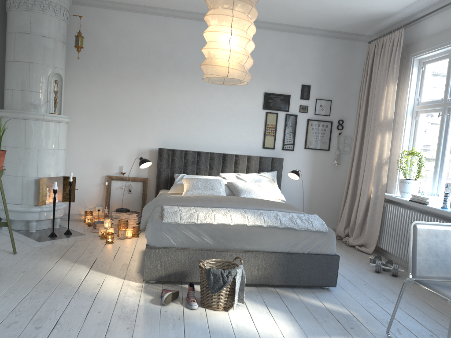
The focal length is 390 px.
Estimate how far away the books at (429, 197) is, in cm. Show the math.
Endpoints: (411, 196), (443, 199)
Actual span: about 33.0 cm
Span in the image = sqrt((443 - 411)^2 + (199 - 196)^2) = 32 px
Depth = focal length * actual span / span in the image = 390 * 33.0 / 32 = 402.2 cm
